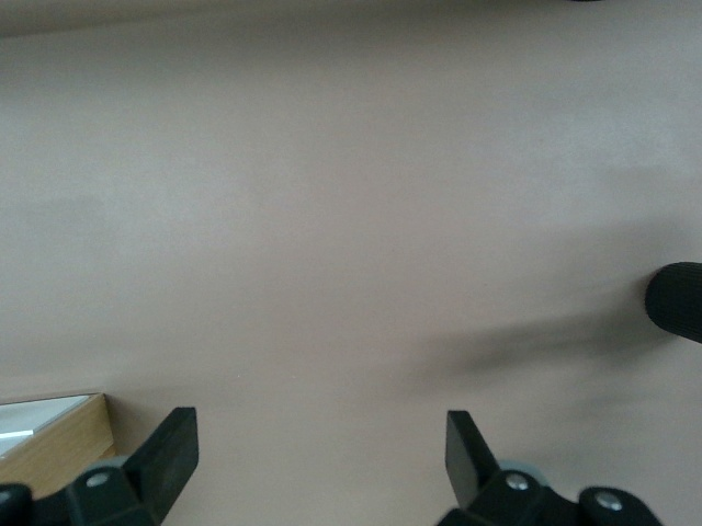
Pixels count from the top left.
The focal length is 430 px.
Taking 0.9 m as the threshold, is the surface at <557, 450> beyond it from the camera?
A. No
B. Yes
A. No

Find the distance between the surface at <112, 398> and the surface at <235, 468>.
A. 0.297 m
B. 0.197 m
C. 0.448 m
B. 0.197 m

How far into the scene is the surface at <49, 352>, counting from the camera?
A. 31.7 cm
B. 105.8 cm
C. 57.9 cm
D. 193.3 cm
C. 57.9 cm

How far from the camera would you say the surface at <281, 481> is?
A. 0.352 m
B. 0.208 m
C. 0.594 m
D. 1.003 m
C. 0.594 m

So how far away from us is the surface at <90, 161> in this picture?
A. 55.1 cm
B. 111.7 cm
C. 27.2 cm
A. 55.1 cm

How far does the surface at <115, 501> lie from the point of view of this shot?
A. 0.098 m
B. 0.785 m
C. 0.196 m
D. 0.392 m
A. 0.098 m

